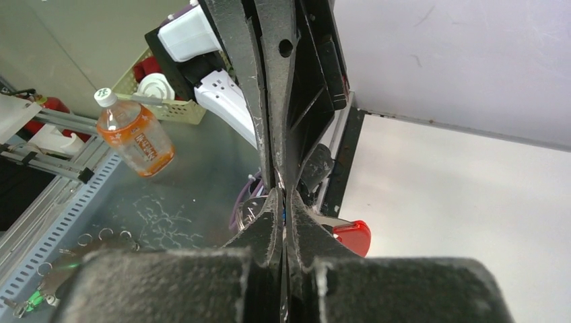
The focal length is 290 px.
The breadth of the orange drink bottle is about 9.3 cm.
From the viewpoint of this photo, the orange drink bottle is 53.1 cm away.
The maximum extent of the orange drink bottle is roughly 19.0 cm.
